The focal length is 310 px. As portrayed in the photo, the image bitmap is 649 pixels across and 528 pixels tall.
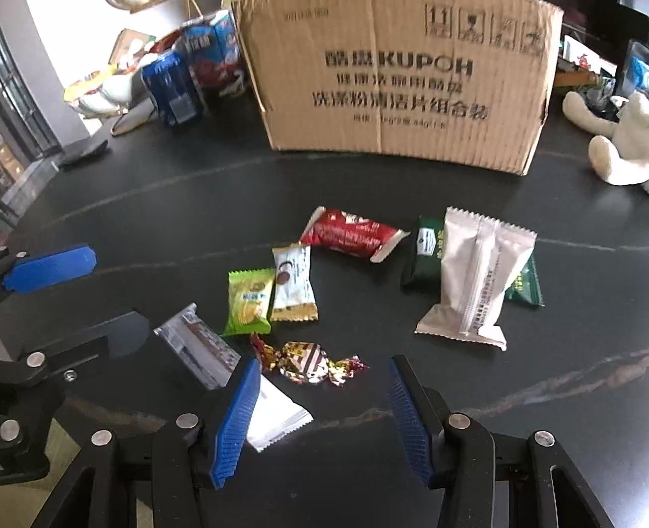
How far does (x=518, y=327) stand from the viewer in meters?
0.150

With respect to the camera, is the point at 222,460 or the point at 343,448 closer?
the point at 222,460

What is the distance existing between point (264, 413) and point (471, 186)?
0.712ft

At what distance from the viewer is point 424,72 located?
173 millimetres

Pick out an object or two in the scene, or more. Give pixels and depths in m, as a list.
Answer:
- cardboard box (398, 67): 0.176 m
- foil candy (306, 360): 0.148 m

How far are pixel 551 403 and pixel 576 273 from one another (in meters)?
0.097

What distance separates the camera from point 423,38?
0.151 meters

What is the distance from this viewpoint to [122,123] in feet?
1.528

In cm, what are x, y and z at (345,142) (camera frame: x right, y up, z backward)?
(1.7, 10.3, -24.5)

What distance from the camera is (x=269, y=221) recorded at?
0.226 m

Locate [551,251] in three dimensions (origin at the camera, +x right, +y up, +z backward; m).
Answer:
(0.162, 0.011, -0.175)

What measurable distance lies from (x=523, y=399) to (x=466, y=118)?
0.627 feet

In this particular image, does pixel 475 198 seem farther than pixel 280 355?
Yes

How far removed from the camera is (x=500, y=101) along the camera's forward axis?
6.62 inches

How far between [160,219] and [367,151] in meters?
0.197

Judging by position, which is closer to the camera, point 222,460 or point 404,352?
point 222,460

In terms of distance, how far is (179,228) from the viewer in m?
0.241

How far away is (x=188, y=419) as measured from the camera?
0.243 ft
